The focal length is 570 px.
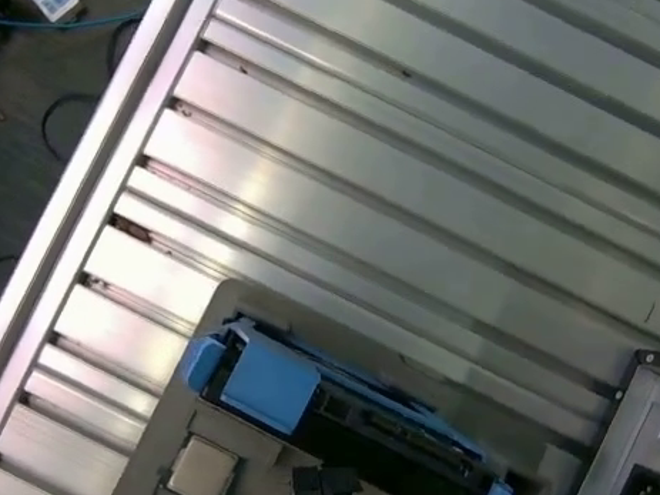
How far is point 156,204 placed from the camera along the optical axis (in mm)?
340

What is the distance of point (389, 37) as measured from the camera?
0.36 m

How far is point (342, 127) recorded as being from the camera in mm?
353

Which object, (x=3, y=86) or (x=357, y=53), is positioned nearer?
(x=357, y=53)

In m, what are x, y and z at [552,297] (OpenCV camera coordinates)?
(0.135, 0.031, 0.355)

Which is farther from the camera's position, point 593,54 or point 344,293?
point 593,54

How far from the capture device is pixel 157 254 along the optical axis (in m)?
0.34

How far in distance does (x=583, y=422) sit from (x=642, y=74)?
8.62 inches

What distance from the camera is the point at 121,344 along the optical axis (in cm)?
33.0

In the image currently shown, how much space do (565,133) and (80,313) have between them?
31.7 centimetres

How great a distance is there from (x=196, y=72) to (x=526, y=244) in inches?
9.01

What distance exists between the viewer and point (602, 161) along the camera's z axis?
365 millimetres

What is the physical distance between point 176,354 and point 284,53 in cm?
19.6

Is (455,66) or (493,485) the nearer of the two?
(493,485)

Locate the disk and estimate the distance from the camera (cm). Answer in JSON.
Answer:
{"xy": [381, 421], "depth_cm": 18.6}

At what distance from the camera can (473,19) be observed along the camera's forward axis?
1.201ft

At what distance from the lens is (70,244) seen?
330 mm

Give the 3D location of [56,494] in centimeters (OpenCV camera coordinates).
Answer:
(-16.4, 14.8, 31.9)
